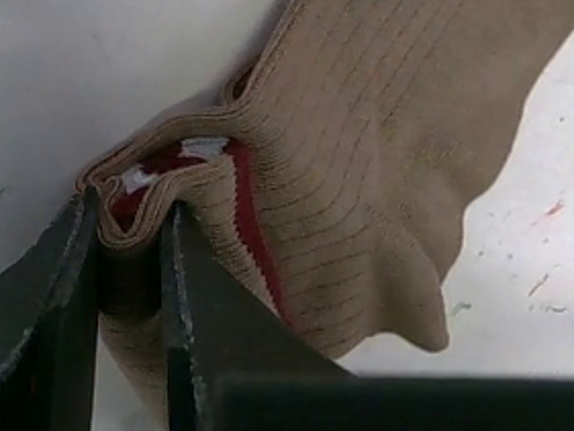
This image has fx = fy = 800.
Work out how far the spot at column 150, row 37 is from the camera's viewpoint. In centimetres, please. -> 14.5 centimetres
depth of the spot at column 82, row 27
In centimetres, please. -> 13.7 centimetres
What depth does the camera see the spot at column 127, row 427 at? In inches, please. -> 7.7 inches
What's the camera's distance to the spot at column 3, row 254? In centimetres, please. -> 15.2 centimetres
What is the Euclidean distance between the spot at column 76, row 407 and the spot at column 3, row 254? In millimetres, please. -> 59 millimetres
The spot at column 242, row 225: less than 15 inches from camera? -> yes
